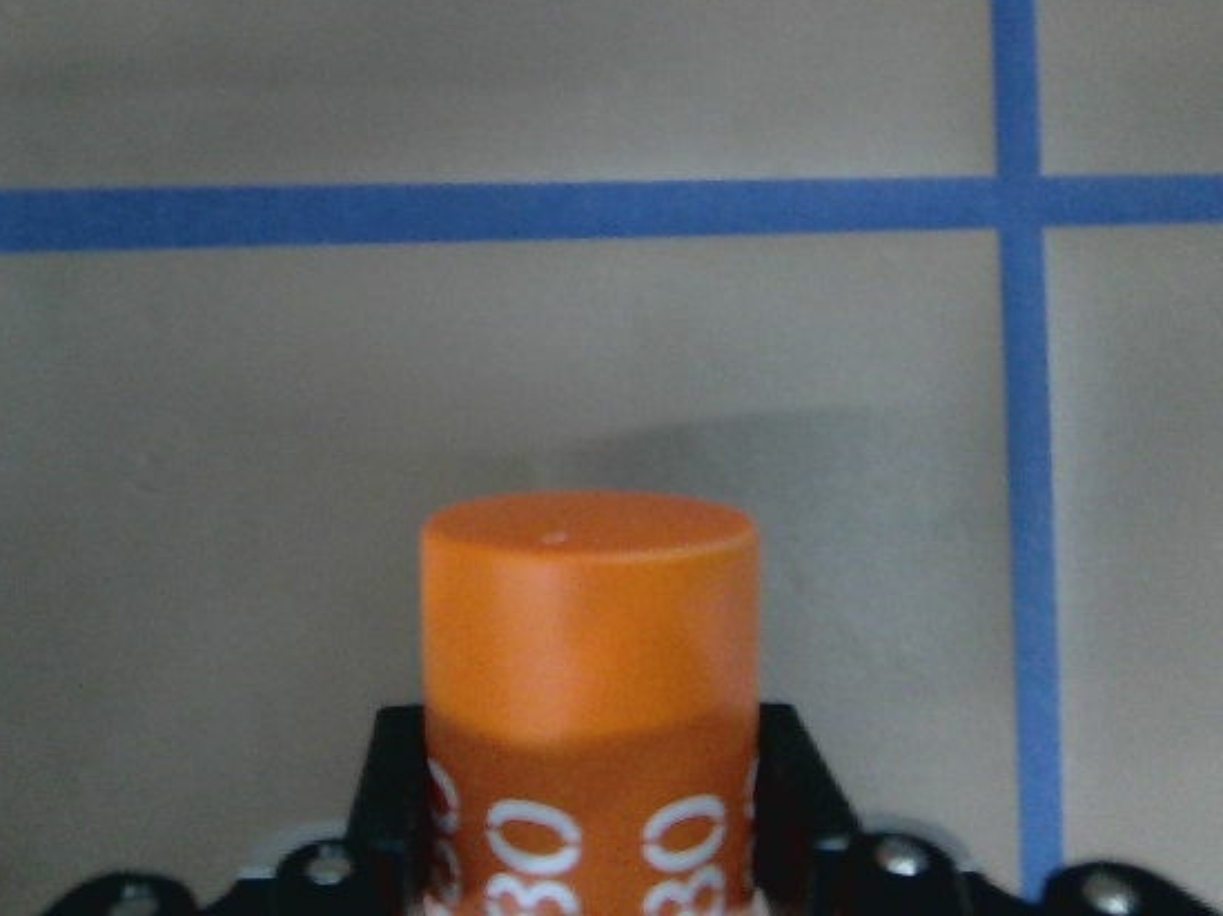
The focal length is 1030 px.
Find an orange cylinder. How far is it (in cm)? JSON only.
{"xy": [586, 616], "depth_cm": 13.0}
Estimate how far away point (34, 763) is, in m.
0.169
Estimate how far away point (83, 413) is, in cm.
16.9
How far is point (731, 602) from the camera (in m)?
0.138
